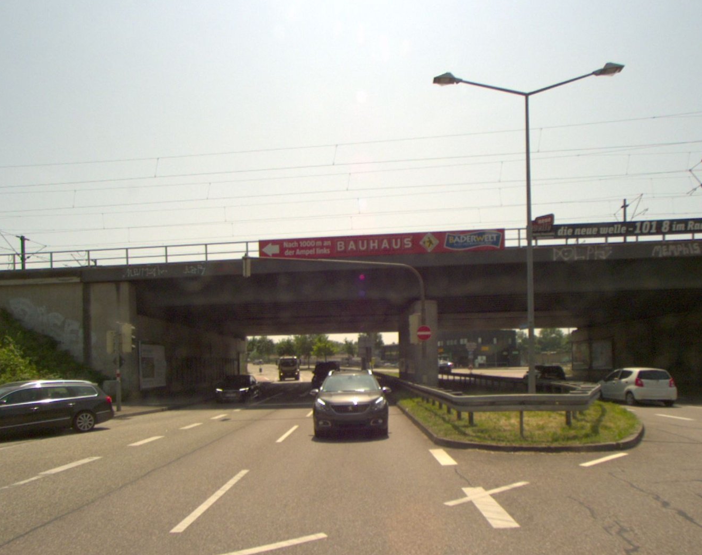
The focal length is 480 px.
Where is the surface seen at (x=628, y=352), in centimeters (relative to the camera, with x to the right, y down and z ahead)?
(2293, 621, 3886)

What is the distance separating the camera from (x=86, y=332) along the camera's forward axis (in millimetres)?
25725

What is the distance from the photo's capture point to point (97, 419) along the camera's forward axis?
547 inches

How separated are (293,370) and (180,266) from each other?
1279 inches

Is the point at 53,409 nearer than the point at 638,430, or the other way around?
the point at 638,430

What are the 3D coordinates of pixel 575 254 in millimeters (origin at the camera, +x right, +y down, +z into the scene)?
(10411, -973, 22771)

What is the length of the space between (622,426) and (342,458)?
6688 mm

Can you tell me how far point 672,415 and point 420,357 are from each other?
11.6 metres

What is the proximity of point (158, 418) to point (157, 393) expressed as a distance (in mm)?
11293

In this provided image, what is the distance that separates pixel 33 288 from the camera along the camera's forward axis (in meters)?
26.5

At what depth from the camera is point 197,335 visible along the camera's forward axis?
119 feet

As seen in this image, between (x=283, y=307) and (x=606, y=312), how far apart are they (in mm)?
22665

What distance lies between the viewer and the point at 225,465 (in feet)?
27.3

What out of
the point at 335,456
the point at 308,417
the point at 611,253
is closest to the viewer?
the point at 335,456

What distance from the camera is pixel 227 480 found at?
7.04 metres

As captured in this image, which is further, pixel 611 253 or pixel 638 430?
pixel 611 253

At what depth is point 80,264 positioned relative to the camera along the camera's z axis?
1070 inches

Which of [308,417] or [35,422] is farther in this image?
[308,417]

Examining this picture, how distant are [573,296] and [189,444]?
21.6 m

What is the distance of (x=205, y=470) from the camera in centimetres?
783

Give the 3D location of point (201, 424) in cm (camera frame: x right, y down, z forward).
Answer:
(-491, 478, 1525)

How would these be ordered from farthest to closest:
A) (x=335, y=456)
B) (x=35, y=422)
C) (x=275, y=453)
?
(x=35, y=422), (x=275, y=453), (x=335, y=456)

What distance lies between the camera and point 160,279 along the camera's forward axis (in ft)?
83.1
